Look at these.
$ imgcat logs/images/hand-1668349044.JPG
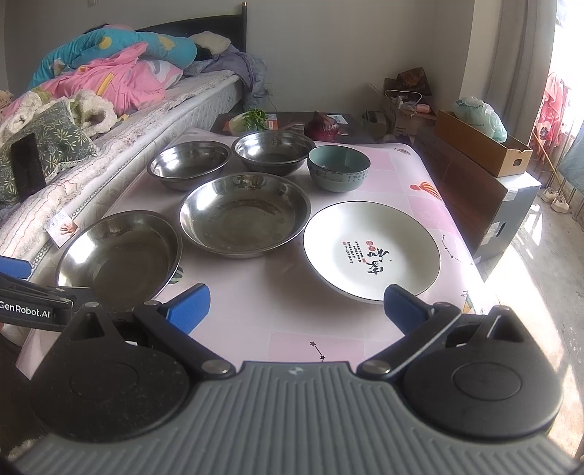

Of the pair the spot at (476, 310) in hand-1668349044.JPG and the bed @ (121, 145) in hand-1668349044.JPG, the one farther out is the bed @ (121, 145) in hand-1668349044.JPG.
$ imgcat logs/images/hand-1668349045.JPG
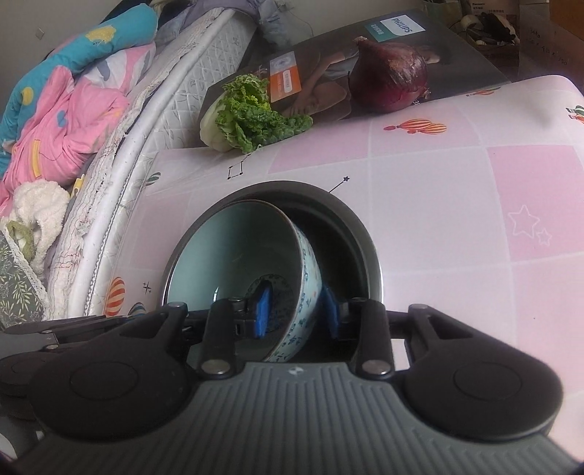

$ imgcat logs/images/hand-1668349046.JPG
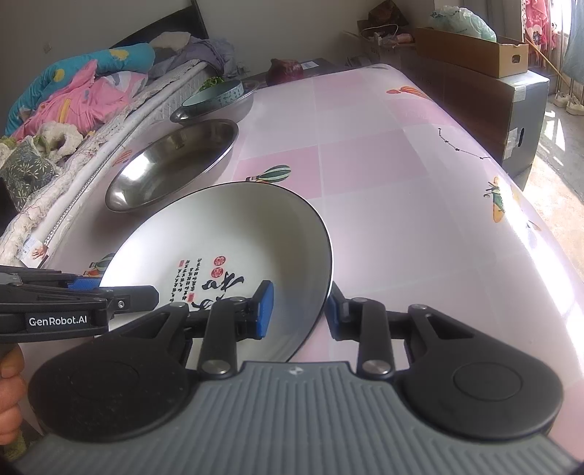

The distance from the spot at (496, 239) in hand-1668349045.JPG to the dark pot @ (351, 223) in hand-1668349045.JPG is 10.7 cm.
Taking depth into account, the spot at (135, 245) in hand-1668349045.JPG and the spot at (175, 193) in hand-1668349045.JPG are 9.3 cm apart.
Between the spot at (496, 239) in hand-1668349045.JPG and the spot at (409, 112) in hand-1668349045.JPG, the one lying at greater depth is the spot at (409, 112) in hand-1668349045.JPG.
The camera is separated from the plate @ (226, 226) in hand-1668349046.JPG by 20.7 cm.
